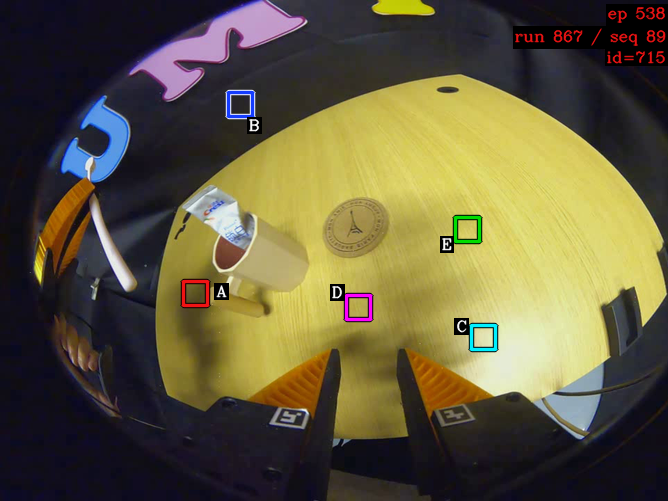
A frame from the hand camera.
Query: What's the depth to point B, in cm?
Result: Maybe 43.1cm.
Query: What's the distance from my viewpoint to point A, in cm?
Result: About 42.5cm from the camera.
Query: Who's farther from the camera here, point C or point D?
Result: Point D is farther.
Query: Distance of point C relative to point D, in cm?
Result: About 14.5cm.
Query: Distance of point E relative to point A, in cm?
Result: It comes to 52.9cm.
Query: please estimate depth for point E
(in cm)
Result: Maybe 22.4cm.
